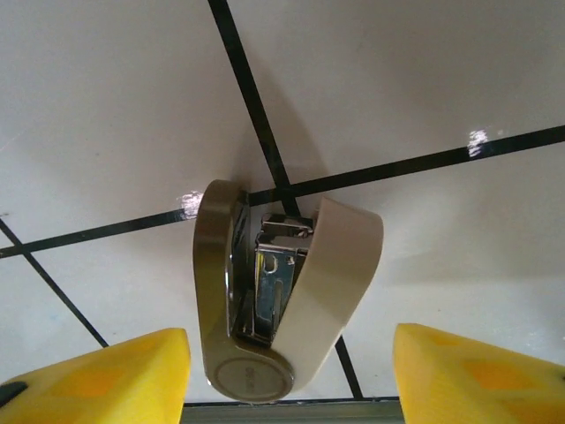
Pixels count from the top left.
Q1. i need the depth for the stapler at [282, 301]
Reply in plain English.
A1. From the lens, the stapler at [282, 301] is about 8.8 cm away.

Q2. Please report the distance between the lens and the spot at pixel [564, 230]. Reply in plain English.
A2. In this image, the depth of the spot at pixel [564, 230] is roughly 8.9 cm.

Q3. I'd like the distance from the camera to the spot at pixel [153, 92]. Reply in plain English.
A3. The range from the camera to the spot at pixel [153, 92] is 8.6 cm.

